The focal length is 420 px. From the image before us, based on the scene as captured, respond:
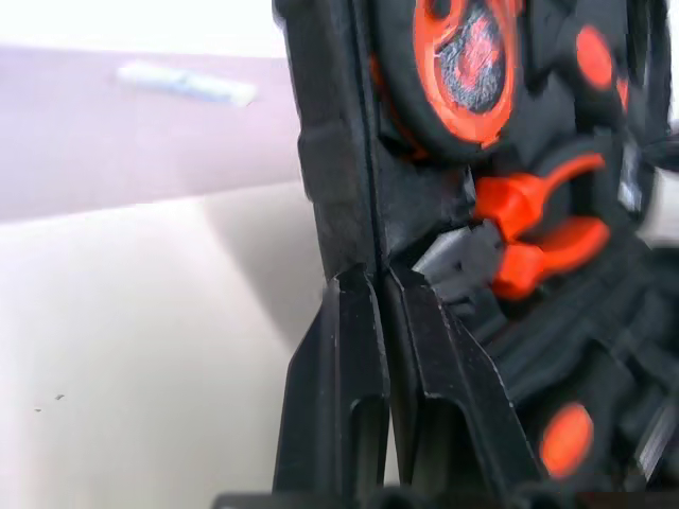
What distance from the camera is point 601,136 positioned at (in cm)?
15.5

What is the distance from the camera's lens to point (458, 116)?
0.104 meters

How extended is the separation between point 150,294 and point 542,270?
166 mm

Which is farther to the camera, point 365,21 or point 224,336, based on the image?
point 224,336

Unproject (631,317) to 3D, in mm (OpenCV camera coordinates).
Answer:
(105, 22, 149)

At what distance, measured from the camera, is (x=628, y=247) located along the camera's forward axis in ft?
0.554

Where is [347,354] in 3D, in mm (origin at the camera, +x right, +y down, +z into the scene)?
(1, 15, 65)

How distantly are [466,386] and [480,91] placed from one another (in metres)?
0.081

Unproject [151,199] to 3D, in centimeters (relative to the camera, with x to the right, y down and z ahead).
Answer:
(-11.5, -3.6, 25.6)

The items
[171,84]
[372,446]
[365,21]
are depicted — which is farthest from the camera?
[171,84]

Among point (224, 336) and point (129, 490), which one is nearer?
point (129, 490)

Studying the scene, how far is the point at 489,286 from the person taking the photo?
12.9cm

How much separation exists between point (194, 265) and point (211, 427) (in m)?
0.092

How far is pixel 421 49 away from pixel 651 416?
129 mm

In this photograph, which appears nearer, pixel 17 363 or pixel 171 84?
pixel 17 363

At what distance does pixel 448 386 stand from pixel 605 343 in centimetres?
10.5

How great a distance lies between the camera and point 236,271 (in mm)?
215

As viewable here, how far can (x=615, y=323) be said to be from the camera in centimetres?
14.4

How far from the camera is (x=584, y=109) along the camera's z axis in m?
0.152

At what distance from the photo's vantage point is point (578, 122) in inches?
6.08

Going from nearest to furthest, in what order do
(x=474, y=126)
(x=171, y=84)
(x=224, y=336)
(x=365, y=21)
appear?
(x=365, y=21) → (x=474, y=126) → (x=224, y=336) → (x=171, y=84)

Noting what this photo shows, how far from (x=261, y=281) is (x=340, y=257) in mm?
118

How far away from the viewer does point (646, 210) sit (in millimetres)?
187
